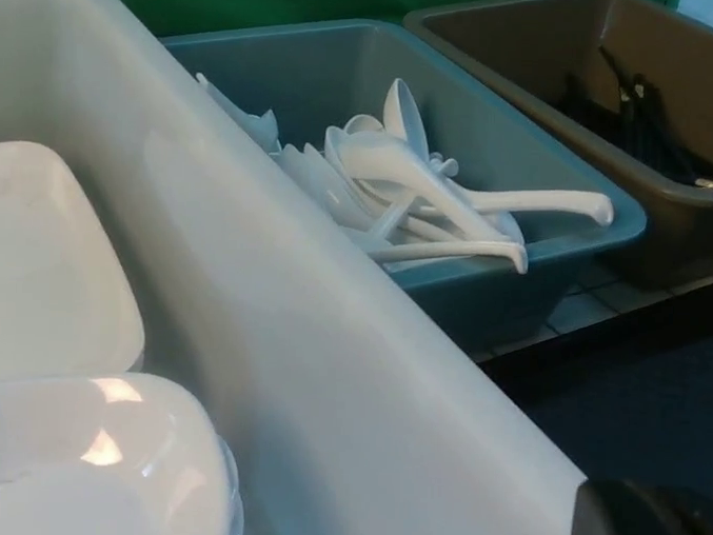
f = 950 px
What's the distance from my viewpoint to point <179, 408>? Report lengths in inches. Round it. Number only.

14

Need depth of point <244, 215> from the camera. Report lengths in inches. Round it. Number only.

15

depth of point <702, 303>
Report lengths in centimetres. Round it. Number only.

59

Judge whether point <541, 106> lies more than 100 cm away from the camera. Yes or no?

no

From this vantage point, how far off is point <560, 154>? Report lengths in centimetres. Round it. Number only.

57

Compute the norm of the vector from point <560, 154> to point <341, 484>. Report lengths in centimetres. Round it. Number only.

28

